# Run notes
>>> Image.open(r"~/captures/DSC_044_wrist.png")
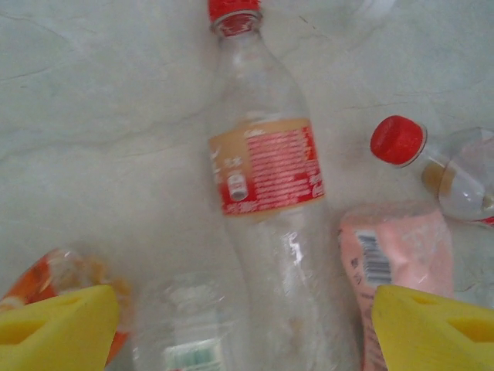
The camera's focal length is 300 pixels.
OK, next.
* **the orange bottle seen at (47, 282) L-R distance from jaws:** Left: 9.1 centimetres.
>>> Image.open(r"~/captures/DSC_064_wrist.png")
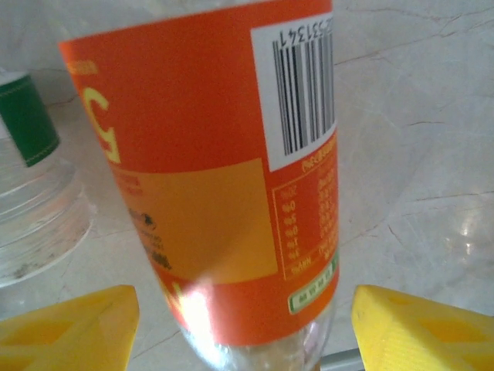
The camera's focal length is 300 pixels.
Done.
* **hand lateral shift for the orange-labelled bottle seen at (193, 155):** Left: 0.9 centimetres.
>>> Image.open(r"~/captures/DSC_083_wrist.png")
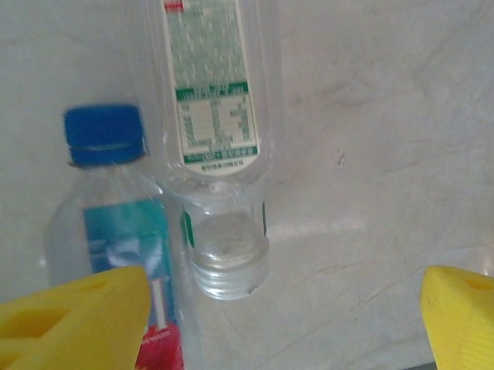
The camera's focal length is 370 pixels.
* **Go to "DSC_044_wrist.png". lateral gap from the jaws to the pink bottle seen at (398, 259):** Right: 8.6 centimetres.
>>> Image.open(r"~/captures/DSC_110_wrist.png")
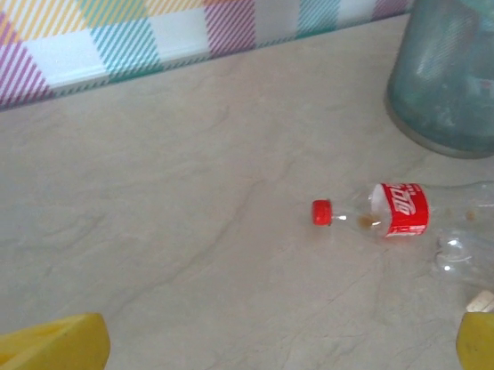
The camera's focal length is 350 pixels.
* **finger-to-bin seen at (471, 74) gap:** 44.4 centimetres.
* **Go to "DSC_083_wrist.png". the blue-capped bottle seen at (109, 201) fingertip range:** 13.3 centimetres.
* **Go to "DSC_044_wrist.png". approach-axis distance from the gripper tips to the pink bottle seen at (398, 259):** 6.5 centimetres.
